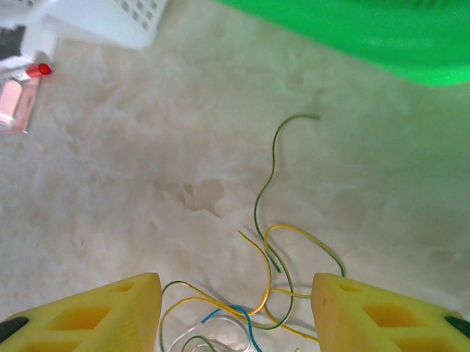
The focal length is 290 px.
> Would the white basket @ (126,23) be right of centre in a horizontally flipped copy of this image?
yes
> If this photo were printed as a transparency, would the red cap @ (40,70) appear on the right or left when viewed face-down?
right
> Would a small move of the gripper to the camera's left take it farther from the red cap @ (40,70)?
no
